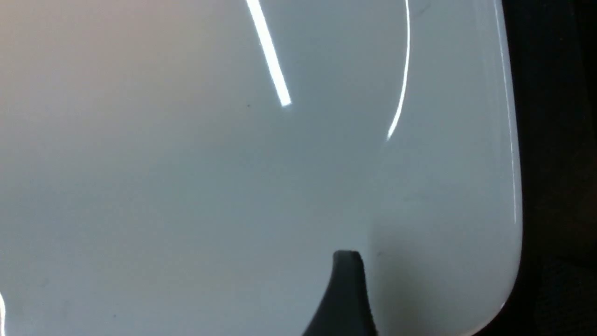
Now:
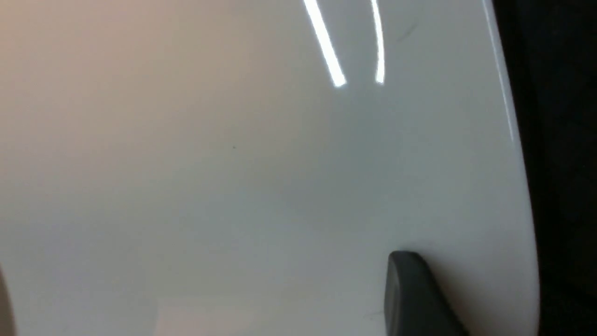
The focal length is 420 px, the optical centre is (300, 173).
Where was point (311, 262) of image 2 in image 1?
[263, 223]
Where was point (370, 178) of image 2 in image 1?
[310, 147]
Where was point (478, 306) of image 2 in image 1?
on the gripper
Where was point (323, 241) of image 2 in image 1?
[272, 204]
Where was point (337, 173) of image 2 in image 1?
[283, 145]
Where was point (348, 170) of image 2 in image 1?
[292, 142]
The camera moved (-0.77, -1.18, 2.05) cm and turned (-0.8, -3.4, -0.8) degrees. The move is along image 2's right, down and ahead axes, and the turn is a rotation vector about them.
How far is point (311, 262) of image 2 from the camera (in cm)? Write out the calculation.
In image 1: (263, 223)
Lens distortion: small
With the camera's turn undone = (263, 223) rotated by (0.8, 3.4, 0.8) degrees = (287, 217)
Disparity in y = 217 - 262 = -45 px
Pixels from centre = 217 - 173 = 44 px
Depth = (focal length * move down - pixels from centre * move ahead) / disparity = (420 * (-1.18) - 44 * 2.05) / (-45) = (-495.6 - 90.2) / (-45) = -585.8 / (-45) = 13.0 cm
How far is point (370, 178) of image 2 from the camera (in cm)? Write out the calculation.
In image 1: (310, 147)
Lens distortion: small
With the camera's turn undone = (310, 147) rotated by (0.8, 3.4, 0.8) degrees = (335, 141)
Disparity in y = 141 - 178 = -37 px
Pixels from centre = 141 - 173 = -32 px
Depth = (focal length * move down - pixels from centre * move ahead) / disparity = (420 * (-1.18) - (-32) * 2.05) / (-37) = (-495.6 - (-65.6)) / (-37) = -430 / (-37) = 11.6 cm
